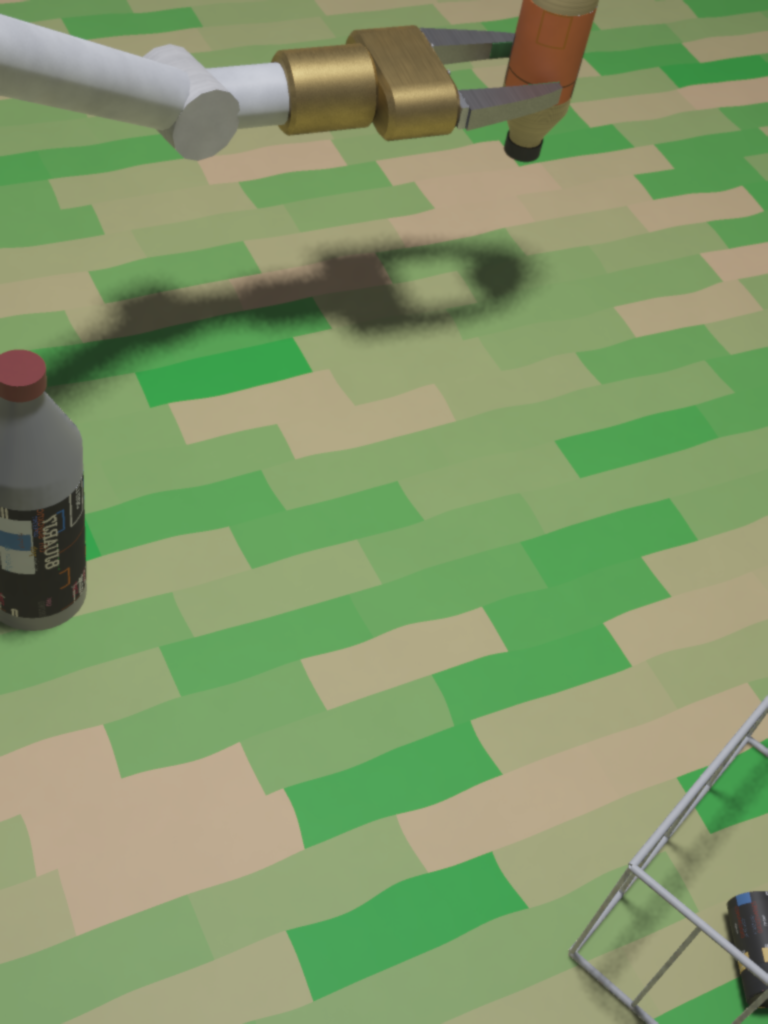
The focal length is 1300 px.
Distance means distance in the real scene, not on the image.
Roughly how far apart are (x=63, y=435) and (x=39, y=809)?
231 mm

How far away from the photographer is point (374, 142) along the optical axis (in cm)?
131.0

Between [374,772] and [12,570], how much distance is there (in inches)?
10.56

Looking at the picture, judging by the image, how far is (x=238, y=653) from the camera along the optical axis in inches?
35.27

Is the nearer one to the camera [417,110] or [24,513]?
[24,513]

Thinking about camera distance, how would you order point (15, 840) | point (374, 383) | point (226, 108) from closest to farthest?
point (15, 840) → point (226, 108) → point (374, 383)

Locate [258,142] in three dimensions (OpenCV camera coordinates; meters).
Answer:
(-0.124, -0.364, 1.279)

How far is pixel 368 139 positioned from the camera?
131.2 cm

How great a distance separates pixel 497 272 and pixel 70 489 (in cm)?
55.0

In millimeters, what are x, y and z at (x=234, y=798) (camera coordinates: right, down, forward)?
(-95, 182, 826)

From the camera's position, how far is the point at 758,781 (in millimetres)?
896

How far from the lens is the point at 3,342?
1.051 meters

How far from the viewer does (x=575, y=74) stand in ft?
3.213

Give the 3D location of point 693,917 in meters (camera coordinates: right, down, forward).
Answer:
(0.163, 0.214, 0.684)

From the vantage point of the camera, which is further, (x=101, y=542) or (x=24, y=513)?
(x=101, y=542)

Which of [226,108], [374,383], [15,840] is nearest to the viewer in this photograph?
[15,840]

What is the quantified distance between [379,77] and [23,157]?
1.430 ft

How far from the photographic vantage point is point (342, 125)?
3.072 ft

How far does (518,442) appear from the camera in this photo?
42.11 inches

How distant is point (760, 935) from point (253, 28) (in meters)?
1.067

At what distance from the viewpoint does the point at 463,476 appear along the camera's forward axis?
1.036 metres

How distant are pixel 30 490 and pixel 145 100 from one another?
262mm

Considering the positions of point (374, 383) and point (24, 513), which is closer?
point (24, 513)
